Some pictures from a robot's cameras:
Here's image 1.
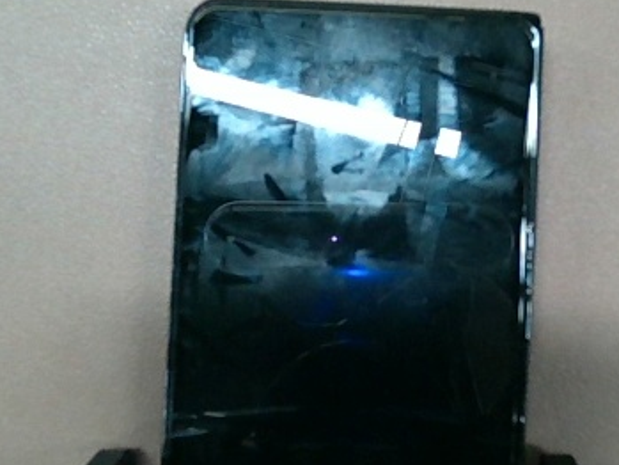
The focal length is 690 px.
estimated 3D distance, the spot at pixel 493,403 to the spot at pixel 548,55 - 3 inches
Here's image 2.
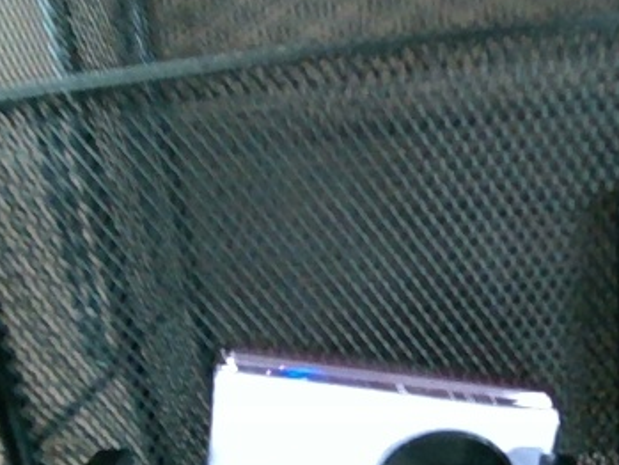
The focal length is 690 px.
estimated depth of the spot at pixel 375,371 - 6 inches
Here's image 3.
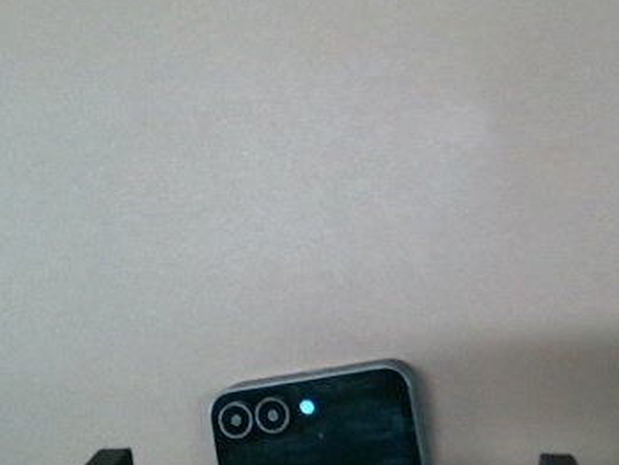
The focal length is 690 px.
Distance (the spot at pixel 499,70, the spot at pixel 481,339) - 4 inches
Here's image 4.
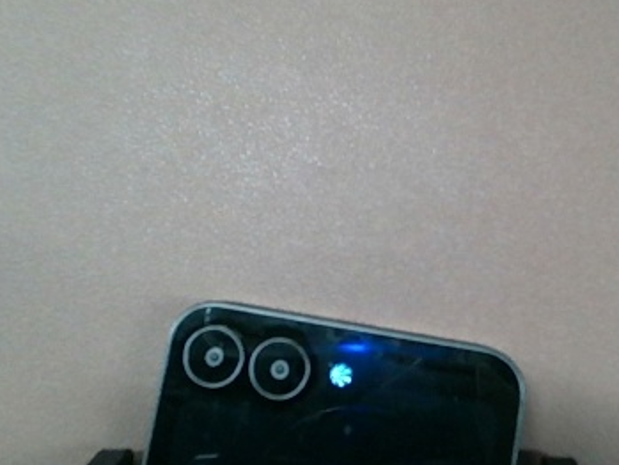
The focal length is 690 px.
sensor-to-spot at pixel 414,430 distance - 5 inches
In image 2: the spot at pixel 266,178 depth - 11 inches
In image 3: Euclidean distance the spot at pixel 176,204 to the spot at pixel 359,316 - 3 inches
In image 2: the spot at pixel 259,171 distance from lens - 11 inches
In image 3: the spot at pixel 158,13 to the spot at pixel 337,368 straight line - 6 inches
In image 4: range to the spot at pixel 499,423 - 5 inches
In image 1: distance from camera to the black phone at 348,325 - 5 inches
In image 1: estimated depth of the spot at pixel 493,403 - 5 inches
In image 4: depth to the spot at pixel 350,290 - 6 inches
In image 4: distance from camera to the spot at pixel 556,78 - 6 inches
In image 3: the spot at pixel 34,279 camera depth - 11 inches
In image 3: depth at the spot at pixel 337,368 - 10 inches
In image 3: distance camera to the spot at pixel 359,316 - 10 inches
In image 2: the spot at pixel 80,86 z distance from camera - 5 inches
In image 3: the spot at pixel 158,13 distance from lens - 11 inches
